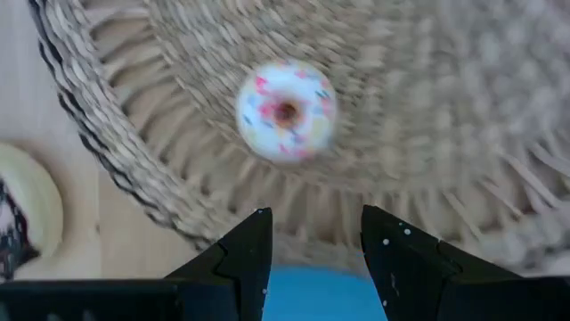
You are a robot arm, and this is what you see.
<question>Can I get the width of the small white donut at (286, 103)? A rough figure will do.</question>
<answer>5 cm</answer>
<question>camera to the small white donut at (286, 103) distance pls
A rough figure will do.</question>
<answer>13 cm</answer>
